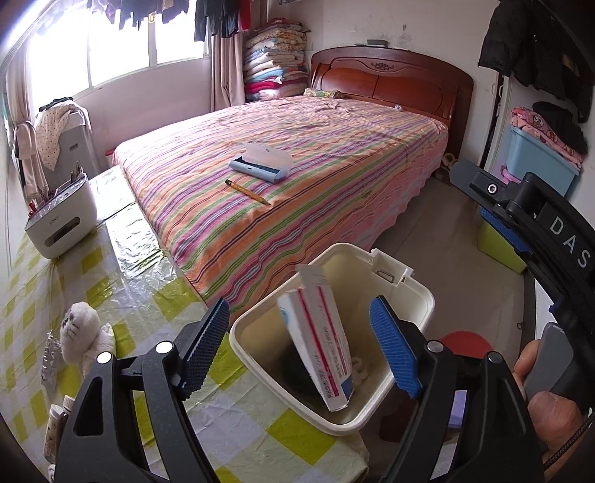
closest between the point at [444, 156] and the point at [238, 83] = The point at [444, 156].
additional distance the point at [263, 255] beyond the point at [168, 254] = 7 cm.
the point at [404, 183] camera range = 90 cm.
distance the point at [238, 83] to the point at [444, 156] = 237 cm.
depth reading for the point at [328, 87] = 198 cm.
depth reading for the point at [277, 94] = 211 cm.
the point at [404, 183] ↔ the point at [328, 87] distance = 175 cm.
